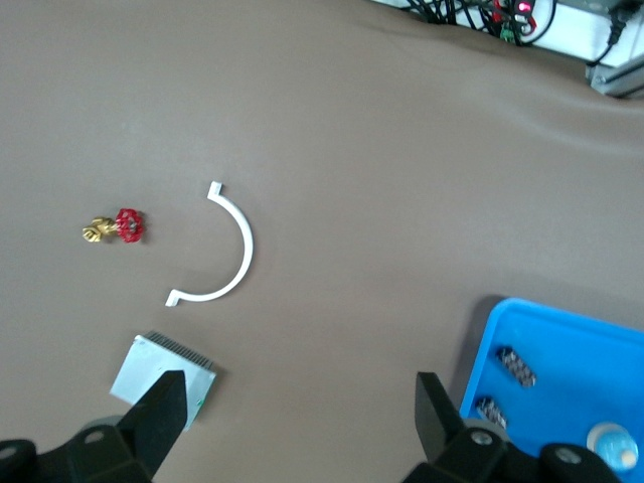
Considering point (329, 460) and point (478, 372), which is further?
point (329, 460)

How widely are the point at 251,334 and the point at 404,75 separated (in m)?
0.453

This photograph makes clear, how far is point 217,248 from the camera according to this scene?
594 millimetres

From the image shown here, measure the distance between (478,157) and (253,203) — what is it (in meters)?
0.346

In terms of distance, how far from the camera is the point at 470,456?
0.097 metres

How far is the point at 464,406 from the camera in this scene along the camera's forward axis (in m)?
0.577

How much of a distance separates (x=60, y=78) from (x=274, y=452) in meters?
0.657

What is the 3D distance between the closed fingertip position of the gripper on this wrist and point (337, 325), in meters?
0.442

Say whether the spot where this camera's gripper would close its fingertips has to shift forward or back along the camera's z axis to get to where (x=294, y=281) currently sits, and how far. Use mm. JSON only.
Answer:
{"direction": "forward", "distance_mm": 433}

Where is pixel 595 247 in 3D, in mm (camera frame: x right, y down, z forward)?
(413, 2, 592)

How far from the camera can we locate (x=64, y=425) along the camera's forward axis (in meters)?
0.612

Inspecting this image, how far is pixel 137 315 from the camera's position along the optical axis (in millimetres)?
601

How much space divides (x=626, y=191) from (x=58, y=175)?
862mm

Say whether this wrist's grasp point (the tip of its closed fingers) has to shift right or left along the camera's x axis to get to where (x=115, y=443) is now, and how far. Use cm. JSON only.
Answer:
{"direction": "left", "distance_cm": 4.7}

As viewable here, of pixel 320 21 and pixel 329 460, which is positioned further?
pixel 329 460

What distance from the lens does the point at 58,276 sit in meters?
0.597

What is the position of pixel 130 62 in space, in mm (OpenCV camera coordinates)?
(-290, -272, 575)

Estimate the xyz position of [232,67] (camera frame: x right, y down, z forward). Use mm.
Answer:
(-137, -264, 575)

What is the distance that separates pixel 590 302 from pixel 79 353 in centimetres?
79.7

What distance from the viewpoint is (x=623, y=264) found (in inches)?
23.35

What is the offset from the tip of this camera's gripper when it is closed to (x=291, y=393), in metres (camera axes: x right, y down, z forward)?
(-0.043, 0.169, 0.444)

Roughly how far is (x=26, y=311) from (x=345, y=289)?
0.496m

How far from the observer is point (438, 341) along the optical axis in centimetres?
60.2

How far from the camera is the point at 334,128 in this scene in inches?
22.88
